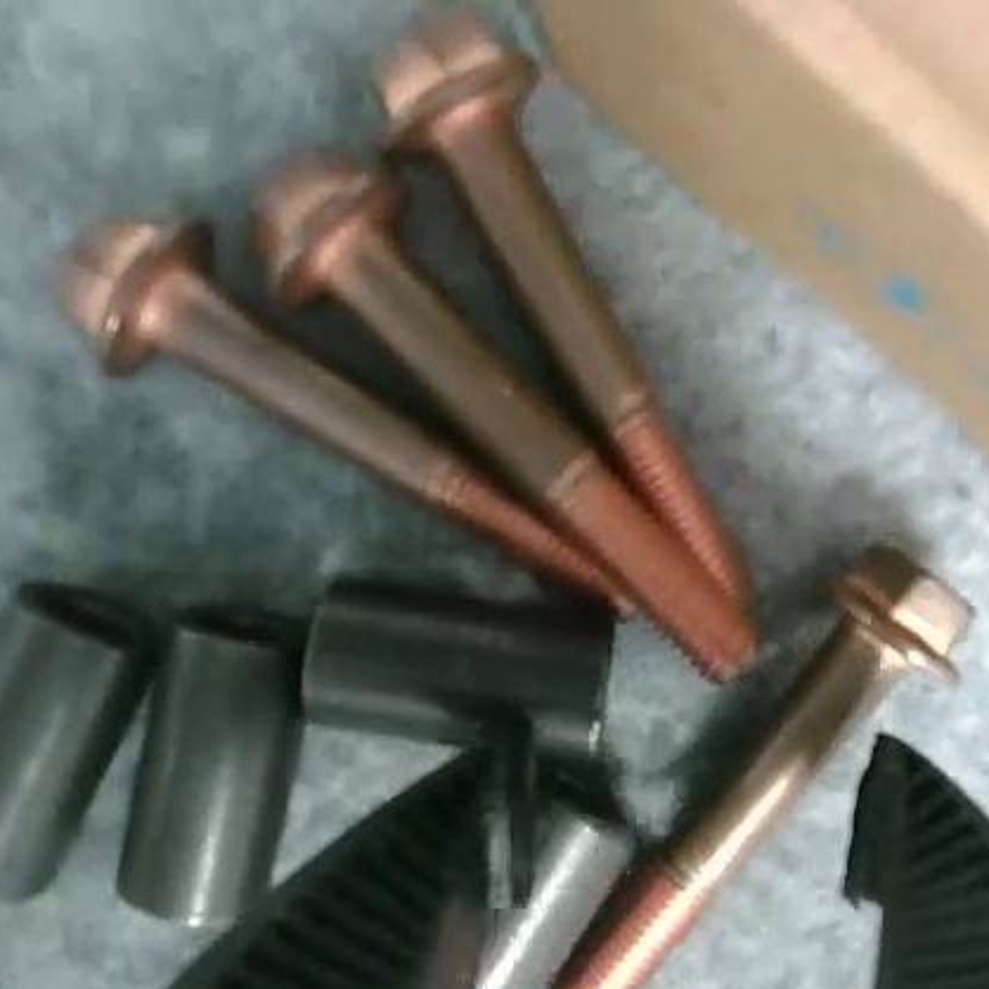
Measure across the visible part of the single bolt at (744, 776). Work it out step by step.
True size ~ 6.5 cm
Edges: (568, 955), (940, 578)
Size in the image = sqrt((940 - 568)**2 + (955 - 578)**2) = 530 px
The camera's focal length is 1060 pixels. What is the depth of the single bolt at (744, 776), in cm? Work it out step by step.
Distance from the camera = focal length * true size / size in the image = 1060 * 6.5 / 530 = 13.0 cm
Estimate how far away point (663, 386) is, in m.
0.132
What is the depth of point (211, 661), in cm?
12.0
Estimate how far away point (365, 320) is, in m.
0.120
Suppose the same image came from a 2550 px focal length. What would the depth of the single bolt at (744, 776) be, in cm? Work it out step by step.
Distance from the camera = focal length * true size / size in the image = 2550 * 6.5 / 530 = 31.3 cm
